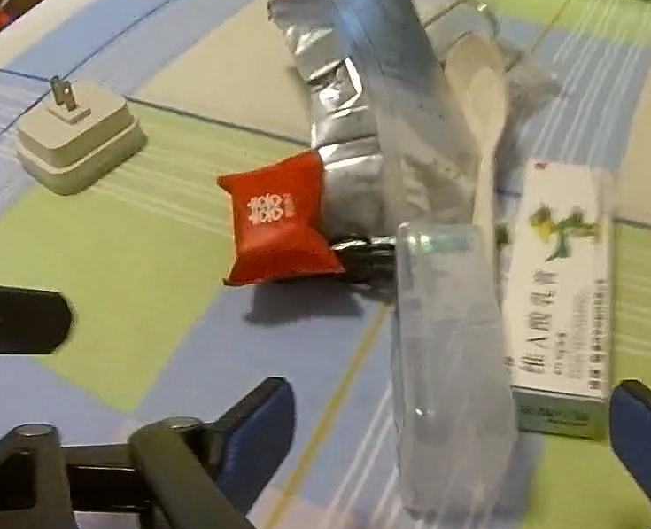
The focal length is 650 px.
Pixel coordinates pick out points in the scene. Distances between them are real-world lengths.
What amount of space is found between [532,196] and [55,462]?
0.770ft

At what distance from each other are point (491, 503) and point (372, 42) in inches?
8.74

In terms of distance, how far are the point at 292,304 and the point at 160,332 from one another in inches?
2.27

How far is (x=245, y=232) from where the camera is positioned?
0.266 meters

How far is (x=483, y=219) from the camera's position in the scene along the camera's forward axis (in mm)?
285

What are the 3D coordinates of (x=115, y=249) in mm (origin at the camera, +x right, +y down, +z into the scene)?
(-103, -6, 313)

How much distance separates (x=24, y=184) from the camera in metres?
0.358

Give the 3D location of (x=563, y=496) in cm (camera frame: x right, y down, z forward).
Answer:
(7.8, 8.0, 20.5)

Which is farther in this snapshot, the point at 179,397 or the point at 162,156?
the point at 162,156

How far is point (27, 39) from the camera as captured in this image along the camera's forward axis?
1.603ft

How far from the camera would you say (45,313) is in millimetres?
187

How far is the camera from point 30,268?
31.1cm

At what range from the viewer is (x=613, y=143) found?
0.329 m

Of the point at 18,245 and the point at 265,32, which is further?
the point at 265,32

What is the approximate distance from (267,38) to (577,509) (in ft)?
1.176

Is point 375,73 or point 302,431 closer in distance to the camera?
point 302,431

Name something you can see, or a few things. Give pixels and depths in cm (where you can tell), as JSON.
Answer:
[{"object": "clear plastic case", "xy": [453, 362]}, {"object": "red sachet", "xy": [276, 229], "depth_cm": 26.3}, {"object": "ointment box", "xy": [560, 301], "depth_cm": 23.2}]

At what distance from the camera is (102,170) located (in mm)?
353
